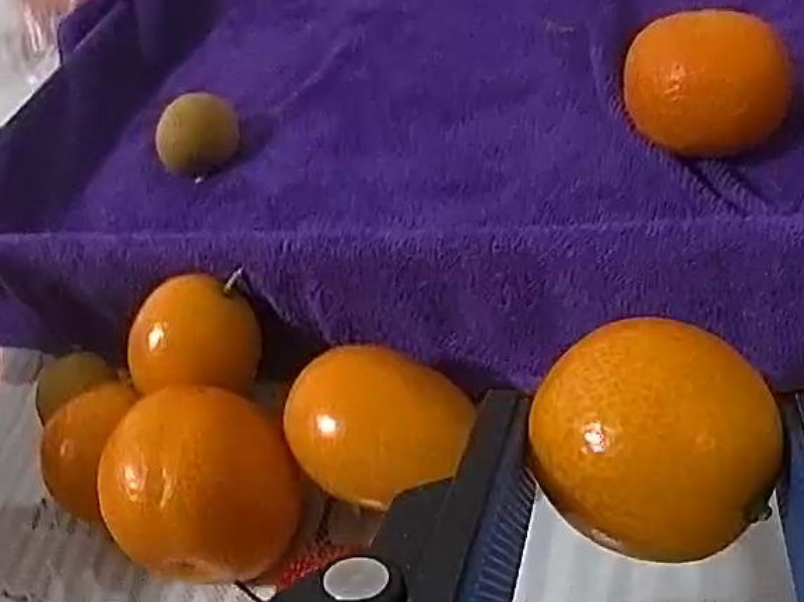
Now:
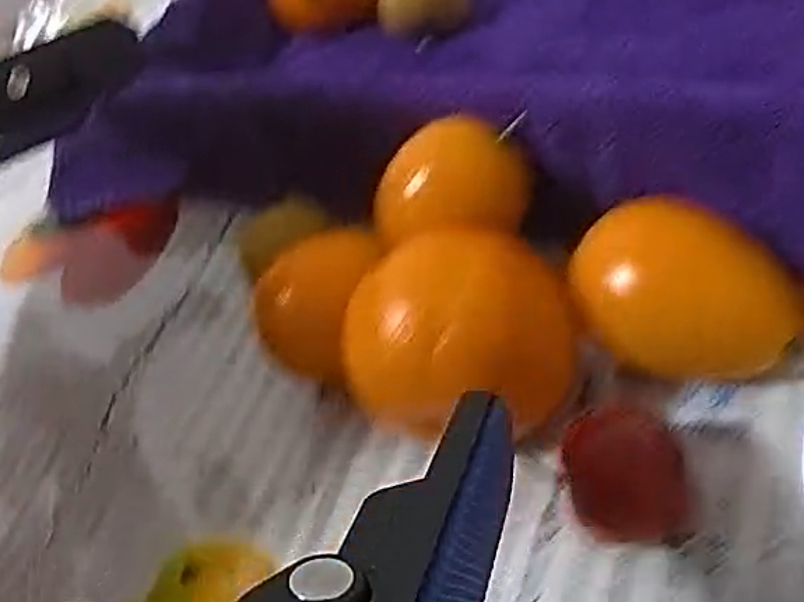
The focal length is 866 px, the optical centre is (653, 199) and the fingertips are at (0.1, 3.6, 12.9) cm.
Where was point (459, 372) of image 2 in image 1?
[183, 523]
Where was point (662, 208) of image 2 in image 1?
[352, 356]
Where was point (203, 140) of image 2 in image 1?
[6, 293]
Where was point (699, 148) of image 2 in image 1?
[392, 290]
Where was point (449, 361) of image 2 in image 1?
[174, 514]
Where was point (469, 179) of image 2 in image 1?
[196, 335]
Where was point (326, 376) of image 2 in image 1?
[105, 521]
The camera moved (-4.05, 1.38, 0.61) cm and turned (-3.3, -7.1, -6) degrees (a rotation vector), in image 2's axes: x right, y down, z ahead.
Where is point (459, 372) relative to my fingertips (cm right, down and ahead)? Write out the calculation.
Same point in image 1: (183, 523)
Lens distortion: too large to triangulate
Depth by eye ~ 13.9 cm
Right of the camera ~ -3.2 cm
Down from the camera ~ 2.9 cm
Offset = (right, down, depth) - fingertips = (-3.2, 2.9, 13.9) - (0.1, 3.6, 12.9) = (-3.3, -0.7, 1.0) cm
Would the fingertips close on that exact spot? maybe
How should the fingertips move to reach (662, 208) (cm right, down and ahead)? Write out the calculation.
Same point in image 1: (352, 356)
Lens distortion: large, but it has little effect on this depth
Without the rotation = (352, 356) rotated by (3.3, 7.1, 6) degrees = (458, 275)
Parallax in x = 458 - 662 = -204 px
Pixels from centre = 458 - 653 = -195 px
Depth = (focal length * move right - pixels from centre * move ahead) / parallax = (866 * (-4.05) - (-195) * 0.61) / (-204) = (-3507.3 - (-118.95)) / (-204) = -3388.35 / (-204) = 16.6 cm
Right of the camera = (x - centre x) * depth / focal length = (662 - 653) * 16.6 / 866 = 0.2 cm
Down from the camera = (y - centre y) * depth / focal length = (208 - 199) * 16.6 / 866 = 0.2 cm
Offset = (right, down, depth) - fingertips = (0.2, 0.2, 16.6) - (0.1, 3.6, 12.9) = (0.1, -3.4, 3.7) cm
Would the fingertips close on that exact spot? no
